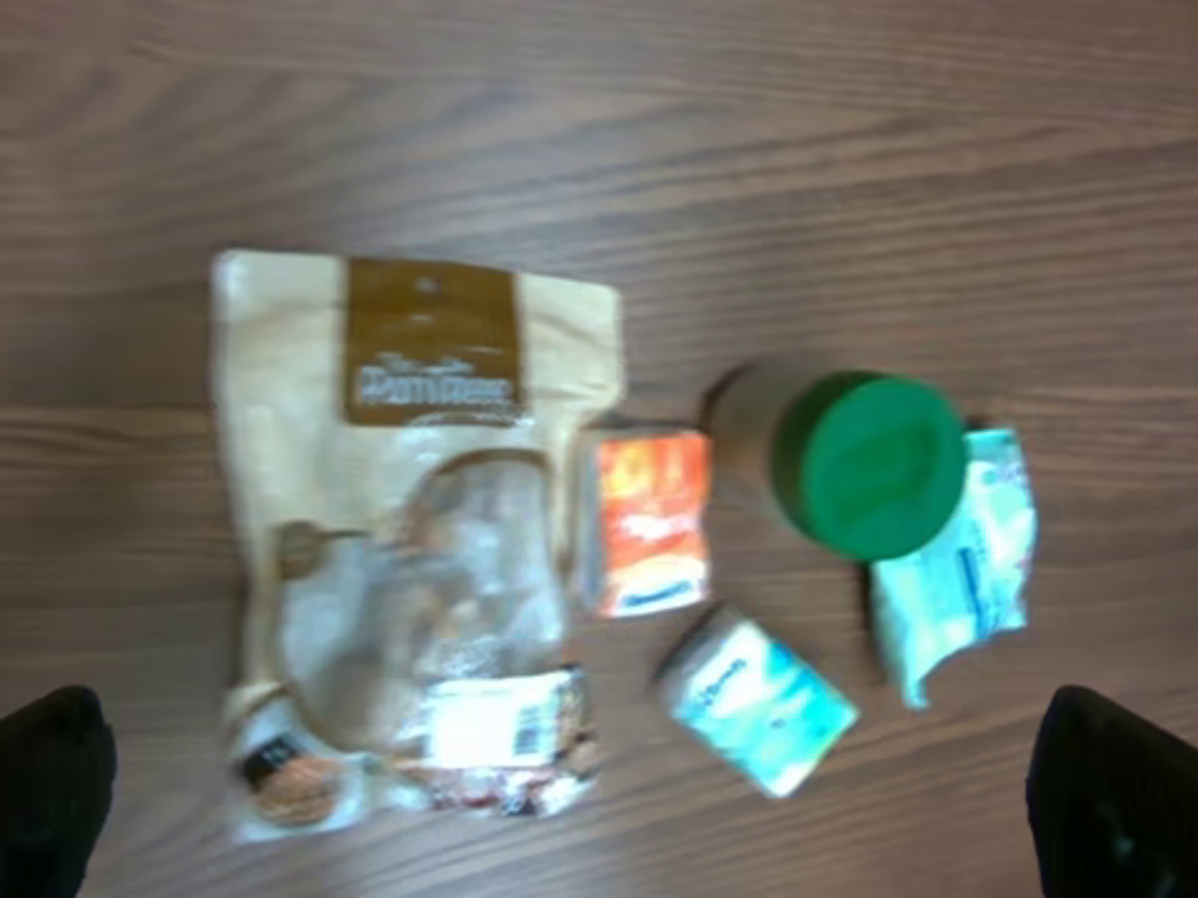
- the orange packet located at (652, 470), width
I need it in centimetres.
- about 4.6 centimetres
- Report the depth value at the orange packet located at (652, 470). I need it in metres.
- about 0.319 metres
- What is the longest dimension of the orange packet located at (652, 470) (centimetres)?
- about 7.2 centimetres
